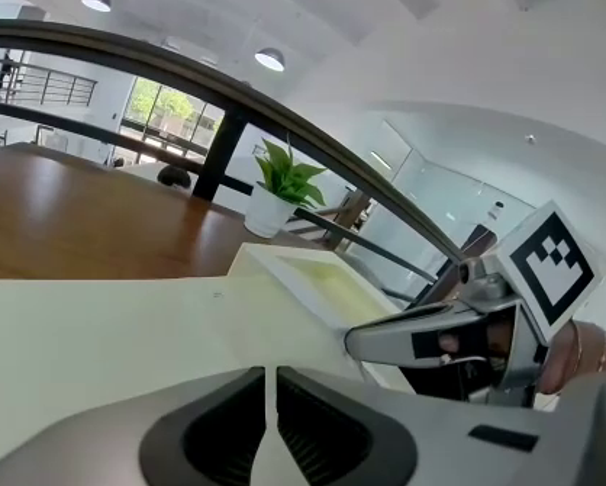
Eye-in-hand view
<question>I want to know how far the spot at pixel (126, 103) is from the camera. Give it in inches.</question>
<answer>149 in.</answer>
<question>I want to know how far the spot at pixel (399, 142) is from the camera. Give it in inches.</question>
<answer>147 in.</answer>
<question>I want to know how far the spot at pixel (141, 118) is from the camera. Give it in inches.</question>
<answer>163 in.</answer>
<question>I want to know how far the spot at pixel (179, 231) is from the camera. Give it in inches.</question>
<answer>12 in.</answer>
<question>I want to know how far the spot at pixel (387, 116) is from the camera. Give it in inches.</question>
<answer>132 in.</answer>
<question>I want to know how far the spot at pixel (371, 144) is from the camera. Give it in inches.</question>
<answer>138 in.</answer>
